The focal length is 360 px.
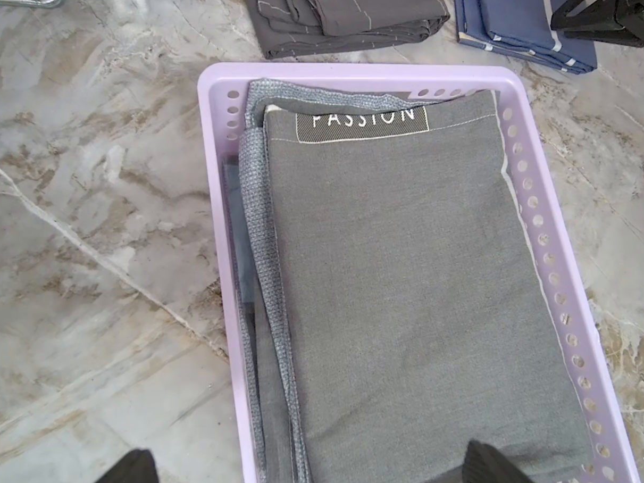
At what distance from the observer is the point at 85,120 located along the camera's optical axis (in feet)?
0.926

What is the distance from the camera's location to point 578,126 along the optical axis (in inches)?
16.72

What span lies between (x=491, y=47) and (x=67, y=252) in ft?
1.505

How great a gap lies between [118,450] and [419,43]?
43.9cm

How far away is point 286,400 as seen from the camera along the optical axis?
235 millimetres

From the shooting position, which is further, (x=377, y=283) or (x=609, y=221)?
(x=609, y=221)

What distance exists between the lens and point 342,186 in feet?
0.854

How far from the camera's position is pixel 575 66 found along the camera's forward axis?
1.431 ft

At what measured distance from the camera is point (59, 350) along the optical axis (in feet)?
0.784

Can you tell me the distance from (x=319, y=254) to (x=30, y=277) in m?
0.204

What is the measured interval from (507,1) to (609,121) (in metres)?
0.180

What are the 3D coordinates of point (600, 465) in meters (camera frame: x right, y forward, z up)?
(0.195, 0.250, -0.147)

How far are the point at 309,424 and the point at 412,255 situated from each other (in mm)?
132

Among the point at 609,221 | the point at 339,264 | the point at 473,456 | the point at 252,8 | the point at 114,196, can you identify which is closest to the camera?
the point at 473,456

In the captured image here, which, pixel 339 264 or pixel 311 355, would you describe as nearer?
pixel 311 355

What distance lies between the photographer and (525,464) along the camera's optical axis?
238mm

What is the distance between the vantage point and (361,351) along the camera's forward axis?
0.240 meters

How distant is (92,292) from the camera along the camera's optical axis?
0.253 m

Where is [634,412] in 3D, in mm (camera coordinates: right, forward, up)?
(304, 349, -156)

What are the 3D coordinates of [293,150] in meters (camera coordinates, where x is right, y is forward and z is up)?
(-0.020, 0.249, 0.058)

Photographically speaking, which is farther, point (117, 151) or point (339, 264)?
point (117, 151)

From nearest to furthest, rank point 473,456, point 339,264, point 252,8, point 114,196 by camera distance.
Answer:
point 473,456 < point 339,264 < point 114,196 < point 252,8

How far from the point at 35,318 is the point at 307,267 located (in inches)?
7.55
